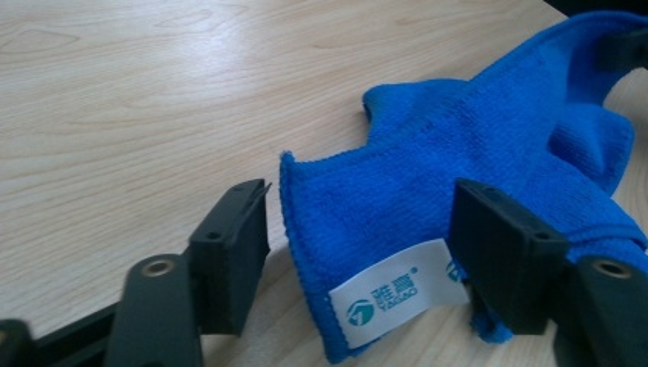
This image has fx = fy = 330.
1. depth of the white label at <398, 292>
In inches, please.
I'd estimate 4.3 inches.
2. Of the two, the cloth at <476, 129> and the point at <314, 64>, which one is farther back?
The point at <314, 64> lies farther out.
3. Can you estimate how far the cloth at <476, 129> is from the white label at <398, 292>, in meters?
It comes to 0.091 meters.
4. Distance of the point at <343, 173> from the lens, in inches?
It's 5.1 inches away.
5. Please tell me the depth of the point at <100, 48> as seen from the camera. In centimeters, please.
Roughly 16.1 centimeters.
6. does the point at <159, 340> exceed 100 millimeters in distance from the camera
No.
